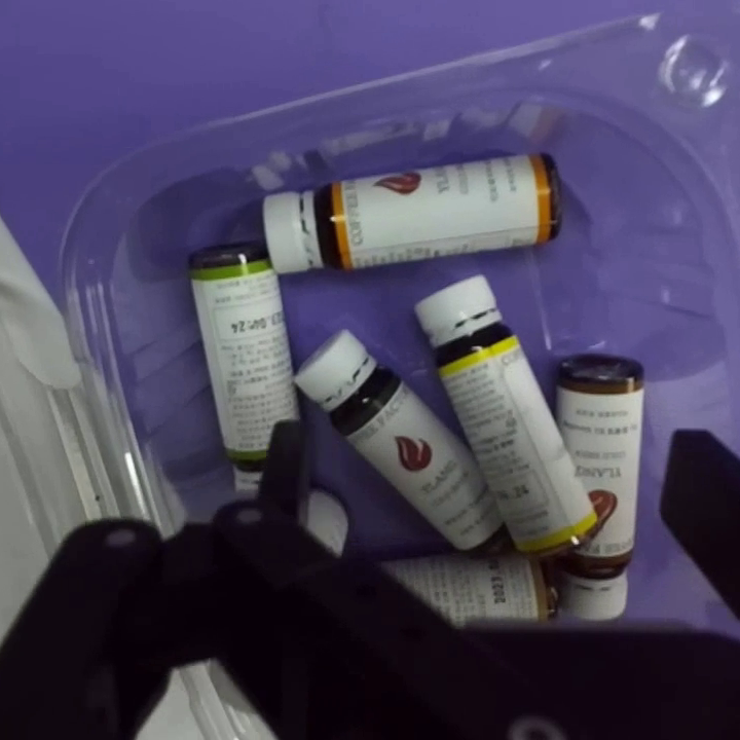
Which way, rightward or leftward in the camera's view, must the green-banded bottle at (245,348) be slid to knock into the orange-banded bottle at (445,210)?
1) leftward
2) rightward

2

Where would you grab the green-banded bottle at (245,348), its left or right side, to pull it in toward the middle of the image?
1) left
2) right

2

